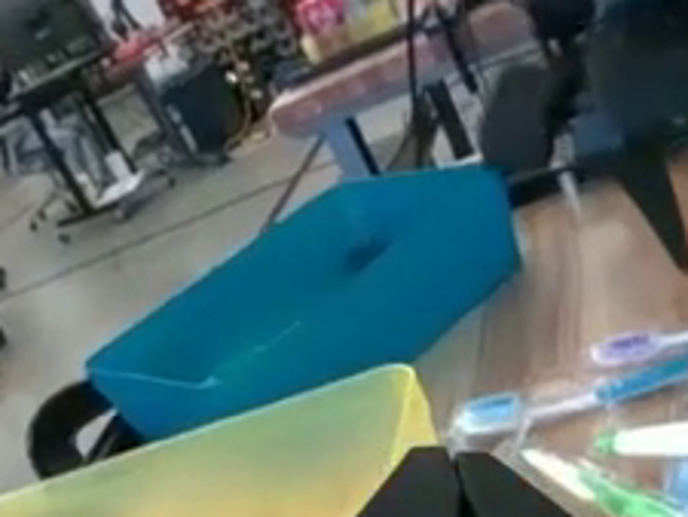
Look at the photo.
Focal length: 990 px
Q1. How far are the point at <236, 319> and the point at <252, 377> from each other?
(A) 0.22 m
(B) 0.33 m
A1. A

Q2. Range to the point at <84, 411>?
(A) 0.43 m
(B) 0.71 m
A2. B

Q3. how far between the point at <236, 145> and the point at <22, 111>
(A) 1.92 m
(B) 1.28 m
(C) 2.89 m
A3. B

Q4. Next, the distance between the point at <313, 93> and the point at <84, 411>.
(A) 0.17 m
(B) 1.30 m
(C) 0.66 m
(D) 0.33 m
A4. B

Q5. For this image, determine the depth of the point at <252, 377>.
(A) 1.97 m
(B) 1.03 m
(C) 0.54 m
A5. C

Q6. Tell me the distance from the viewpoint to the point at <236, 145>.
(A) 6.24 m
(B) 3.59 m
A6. A

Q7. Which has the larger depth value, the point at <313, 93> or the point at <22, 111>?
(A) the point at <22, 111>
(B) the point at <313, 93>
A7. A

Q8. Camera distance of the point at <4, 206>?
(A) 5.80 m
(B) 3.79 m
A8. A

